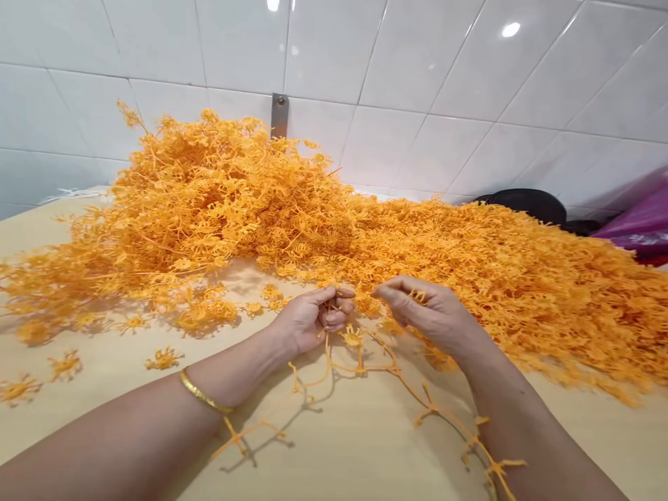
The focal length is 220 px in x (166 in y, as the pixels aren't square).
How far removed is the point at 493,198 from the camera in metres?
0.603

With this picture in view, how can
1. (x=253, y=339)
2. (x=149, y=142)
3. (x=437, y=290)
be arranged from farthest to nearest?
(x=149, y=142)
(x=437, y=290)
(x=253, y=339)

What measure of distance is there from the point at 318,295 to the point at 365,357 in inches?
4.42

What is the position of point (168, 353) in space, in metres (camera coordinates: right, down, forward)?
(-0.173, 0.144, 0.203)

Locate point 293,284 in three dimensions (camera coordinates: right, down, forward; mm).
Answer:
(-64, 72, 337)

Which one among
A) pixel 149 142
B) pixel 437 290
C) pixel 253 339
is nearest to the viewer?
pixel 253 339

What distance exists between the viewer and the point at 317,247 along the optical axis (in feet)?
1.268

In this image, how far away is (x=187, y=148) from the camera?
0.302 metres

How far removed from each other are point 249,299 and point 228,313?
47 mm

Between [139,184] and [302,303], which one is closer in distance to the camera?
[302,303]

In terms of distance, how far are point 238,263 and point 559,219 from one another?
0.761 meters

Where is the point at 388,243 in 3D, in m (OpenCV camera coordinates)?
(0.089, -0.016, 0.386)

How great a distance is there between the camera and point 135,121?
1.035ft

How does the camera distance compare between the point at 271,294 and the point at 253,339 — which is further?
the point at 271,294

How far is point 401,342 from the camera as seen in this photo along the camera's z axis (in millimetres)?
296

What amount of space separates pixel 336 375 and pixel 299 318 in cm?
9.4

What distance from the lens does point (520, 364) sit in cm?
31.5

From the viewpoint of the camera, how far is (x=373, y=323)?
31.2 centimetres

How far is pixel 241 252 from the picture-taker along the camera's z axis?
34.1 cm

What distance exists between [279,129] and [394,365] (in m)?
0.585

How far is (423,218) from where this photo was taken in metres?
0.499

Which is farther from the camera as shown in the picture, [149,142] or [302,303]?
[149,142]

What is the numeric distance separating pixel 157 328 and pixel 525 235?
56.3 centimetres
